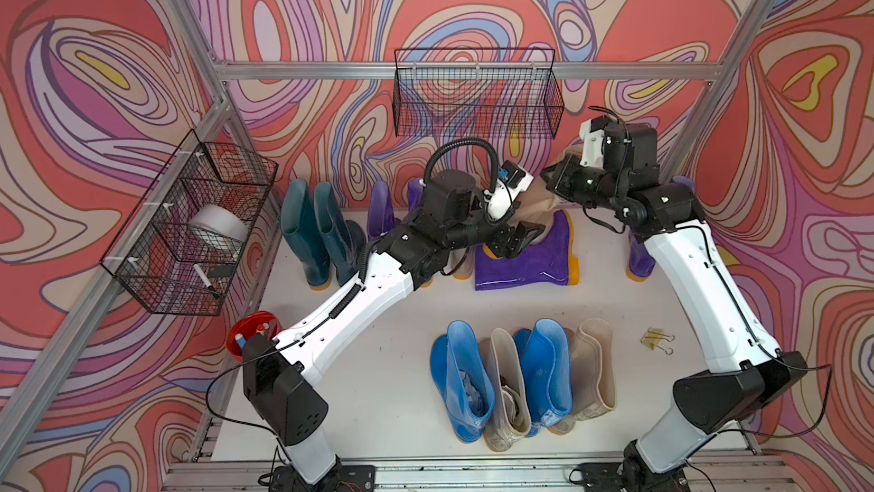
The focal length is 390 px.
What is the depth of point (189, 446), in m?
0.834
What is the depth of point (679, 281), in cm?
48.6
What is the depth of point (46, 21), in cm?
54.1
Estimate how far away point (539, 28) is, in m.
0.868
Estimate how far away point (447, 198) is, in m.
0.523
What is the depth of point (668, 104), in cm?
100.0
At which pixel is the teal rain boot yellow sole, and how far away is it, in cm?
(303, 235), 83.4 cm
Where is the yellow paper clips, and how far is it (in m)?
(649, 340), 0.935 m
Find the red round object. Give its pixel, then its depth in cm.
(247, 326), 82.3 cm
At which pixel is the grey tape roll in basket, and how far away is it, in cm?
(213, 223), 74.5 cm
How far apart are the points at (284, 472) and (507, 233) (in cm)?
63.9
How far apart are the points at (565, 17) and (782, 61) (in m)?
0.436
